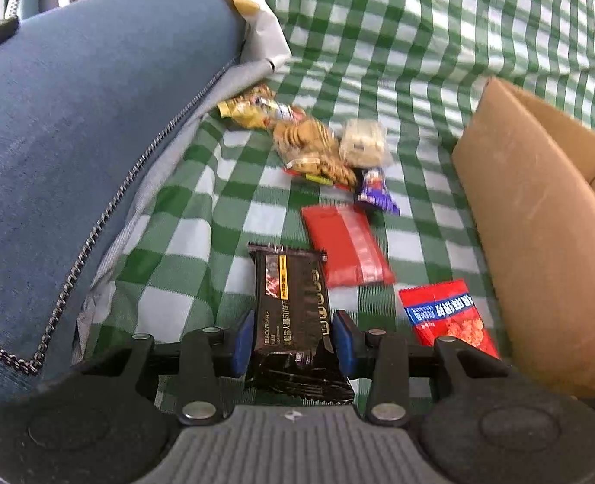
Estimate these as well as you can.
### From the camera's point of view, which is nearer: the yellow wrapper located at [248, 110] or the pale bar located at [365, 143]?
Going with the pale bar.

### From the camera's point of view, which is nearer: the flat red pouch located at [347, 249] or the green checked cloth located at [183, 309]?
Going with the green checked cloth.

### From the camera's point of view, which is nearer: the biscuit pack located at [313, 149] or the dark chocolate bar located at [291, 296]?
Going with the dark chocolate bar.

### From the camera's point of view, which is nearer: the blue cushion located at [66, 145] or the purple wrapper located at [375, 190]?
Going with the blue cushion.

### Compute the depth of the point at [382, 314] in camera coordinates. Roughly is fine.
Around 22 cm.

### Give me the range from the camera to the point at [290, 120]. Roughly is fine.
35 cm or so.

